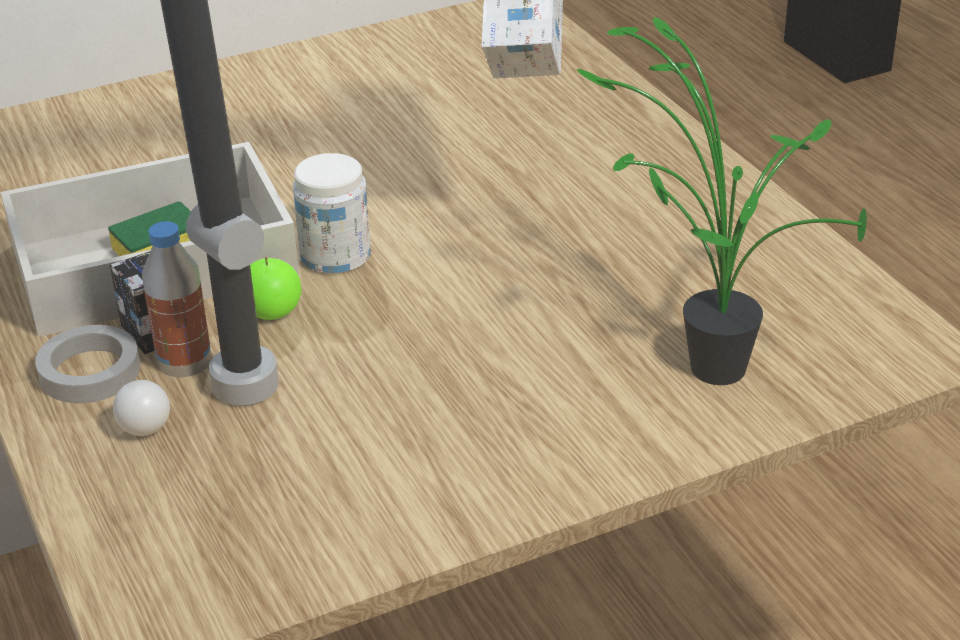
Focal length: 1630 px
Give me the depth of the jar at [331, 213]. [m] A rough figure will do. The depth is 1.8 m.
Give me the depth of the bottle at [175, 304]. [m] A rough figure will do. The depth is 1.7 m.
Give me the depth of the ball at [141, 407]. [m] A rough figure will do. The depth is 1.6 m.
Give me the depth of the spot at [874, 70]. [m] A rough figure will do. The depth is 3.9 m.
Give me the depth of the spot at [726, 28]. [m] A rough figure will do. The depth is 4.1 m.
